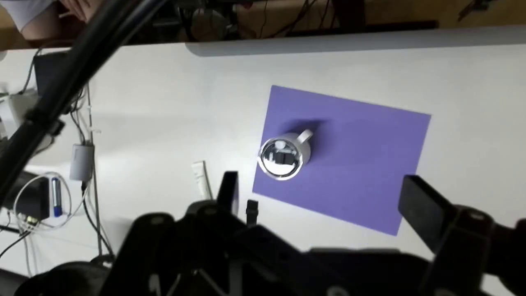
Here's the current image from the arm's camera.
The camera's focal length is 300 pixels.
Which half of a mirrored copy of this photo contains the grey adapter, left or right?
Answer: right
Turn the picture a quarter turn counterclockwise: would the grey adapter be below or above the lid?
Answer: below
